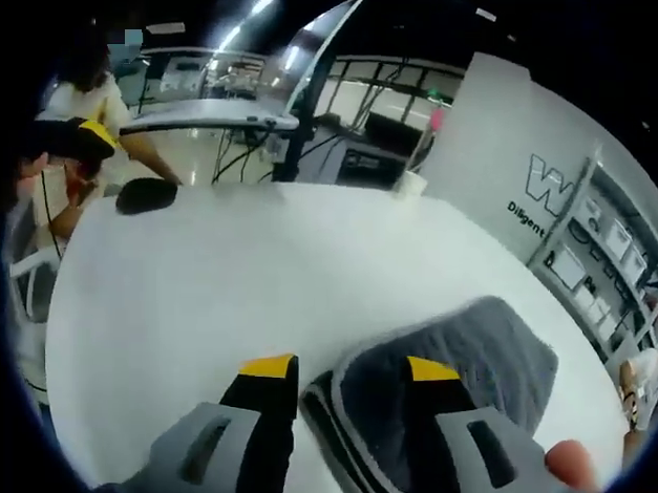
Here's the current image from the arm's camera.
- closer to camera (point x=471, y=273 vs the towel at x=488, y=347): the towel at x=488, y=347
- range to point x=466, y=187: 2.144 m
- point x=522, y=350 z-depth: 0.181 m
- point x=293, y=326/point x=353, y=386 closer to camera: point x=353, y=386
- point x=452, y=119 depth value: 2.008 m
